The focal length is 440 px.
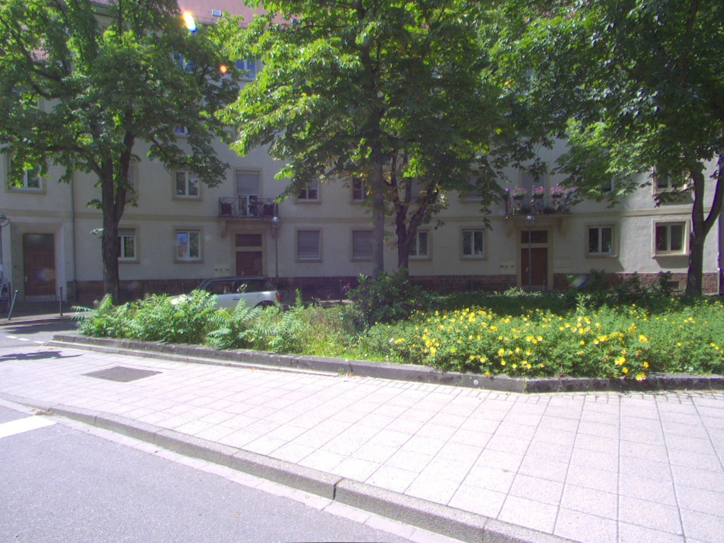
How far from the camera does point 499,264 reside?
2444 cm

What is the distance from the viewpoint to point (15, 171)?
600 inches

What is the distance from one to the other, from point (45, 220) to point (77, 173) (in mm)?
4191

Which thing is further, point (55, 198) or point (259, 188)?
point (259, 188)

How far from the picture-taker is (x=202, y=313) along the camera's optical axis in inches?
336

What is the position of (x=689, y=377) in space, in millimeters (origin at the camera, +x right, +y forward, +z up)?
(3490, 4953, -1088)

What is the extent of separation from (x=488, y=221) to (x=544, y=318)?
1452 cm

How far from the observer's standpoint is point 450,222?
24591 millimetres

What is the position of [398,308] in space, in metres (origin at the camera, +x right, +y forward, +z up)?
(0.59, 7.35, -0.59)

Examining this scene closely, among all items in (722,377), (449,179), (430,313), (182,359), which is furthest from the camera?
(449,179)

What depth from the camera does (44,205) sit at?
19.2 meters

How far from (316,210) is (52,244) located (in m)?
12.8

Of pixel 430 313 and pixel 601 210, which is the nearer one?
pixel 430 313

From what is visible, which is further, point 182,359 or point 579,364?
point 182,359

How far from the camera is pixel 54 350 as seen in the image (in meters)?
8.74

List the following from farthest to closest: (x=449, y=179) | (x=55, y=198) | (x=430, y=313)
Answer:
(x=55, y=198) > (x=449, y=179) > (x=430, y=313)

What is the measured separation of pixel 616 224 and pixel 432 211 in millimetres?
10474

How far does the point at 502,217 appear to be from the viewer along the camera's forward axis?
80.2ft

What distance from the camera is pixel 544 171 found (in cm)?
946

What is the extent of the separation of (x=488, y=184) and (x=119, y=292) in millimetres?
16354

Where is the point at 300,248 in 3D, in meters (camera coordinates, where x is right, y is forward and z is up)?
(-3.34, 23.92, 1.20)

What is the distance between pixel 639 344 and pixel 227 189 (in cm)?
2085

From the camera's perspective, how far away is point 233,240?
74.7 ft
